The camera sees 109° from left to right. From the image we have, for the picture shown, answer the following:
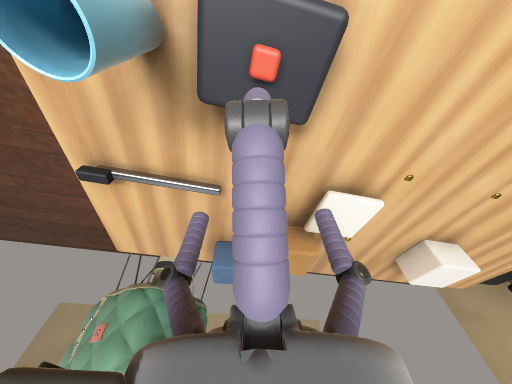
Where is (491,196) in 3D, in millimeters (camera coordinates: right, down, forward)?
(348, 7, 271)

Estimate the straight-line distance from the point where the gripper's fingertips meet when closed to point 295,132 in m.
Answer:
0.11

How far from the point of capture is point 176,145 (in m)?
0.22

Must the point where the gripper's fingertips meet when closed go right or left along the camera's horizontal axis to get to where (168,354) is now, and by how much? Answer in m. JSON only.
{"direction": "left", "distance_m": 0.021}

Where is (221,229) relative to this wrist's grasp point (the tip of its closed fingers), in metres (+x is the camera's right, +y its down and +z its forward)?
(-0.065, 0.071, 0.197)

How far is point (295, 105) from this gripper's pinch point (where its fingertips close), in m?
0.08

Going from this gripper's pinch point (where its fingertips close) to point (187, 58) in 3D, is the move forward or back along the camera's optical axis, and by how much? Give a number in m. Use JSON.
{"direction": "forward", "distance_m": 0.028}

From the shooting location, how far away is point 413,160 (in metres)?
0.23

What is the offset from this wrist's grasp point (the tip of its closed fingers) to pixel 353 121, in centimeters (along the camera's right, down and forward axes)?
(10.2, -7.3, 6.5)

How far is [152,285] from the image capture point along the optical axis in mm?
617

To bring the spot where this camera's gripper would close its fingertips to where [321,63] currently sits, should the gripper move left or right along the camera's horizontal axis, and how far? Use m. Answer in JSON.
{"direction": "right", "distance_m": 0.044}

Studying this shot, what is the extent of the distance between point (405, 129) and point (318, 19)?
0.16 metres

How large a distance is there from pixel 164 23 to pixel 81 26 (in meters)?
0.06

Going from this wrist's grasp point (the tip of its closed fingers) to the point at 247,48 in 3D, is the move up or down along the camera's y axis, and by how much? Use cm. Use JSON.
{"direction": "up", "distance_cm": 9.7}

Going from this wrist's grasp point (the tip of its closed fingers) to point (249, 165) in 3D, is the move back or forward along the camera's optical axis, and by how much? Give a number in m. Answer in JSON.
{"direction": "back", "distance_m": 0.091}

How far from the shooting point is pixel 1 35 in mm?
80

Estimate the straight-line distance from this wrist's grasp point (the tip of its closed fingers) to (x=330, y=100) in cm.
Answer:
12.4

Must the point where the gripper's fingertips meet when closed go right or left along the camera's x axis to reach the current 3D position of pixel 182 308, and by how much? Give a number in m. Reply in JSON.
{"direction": "left", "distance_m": 0.040}

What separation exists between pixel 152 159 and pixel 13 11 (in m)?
0.15

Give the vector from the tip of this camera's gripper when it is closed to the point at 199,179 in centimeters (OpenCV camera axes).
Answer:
(-8.1, -1.4, 12.0)
